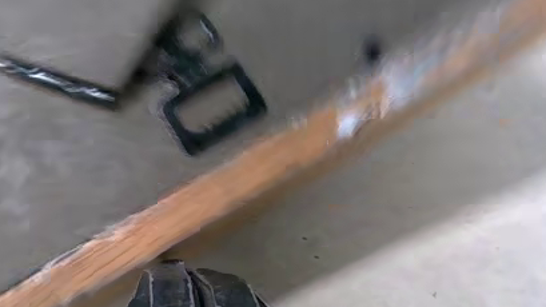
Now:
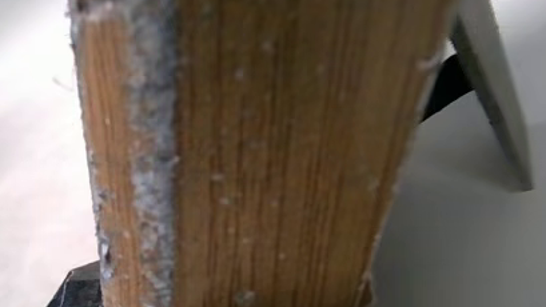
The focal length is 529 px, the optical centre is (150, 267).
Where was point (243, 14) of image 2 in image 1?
out of view
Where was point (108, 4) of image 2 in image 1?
out of view
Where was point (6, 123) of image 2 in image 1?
out of view
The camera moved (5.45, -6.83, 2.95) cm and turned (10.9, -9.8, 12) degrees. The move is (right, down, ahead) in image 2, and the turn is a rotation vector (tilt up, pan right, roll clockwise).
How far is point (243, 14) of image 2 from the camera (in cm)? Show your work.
Same point in image 1: out of view, so can't triangulate
Depth by eye ≈ 4.7 cm
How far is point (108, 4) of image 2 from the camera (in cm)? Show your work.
Same point in image 1: out of view, so can't triangulate
Depth by eye ≈ 4.8 cm
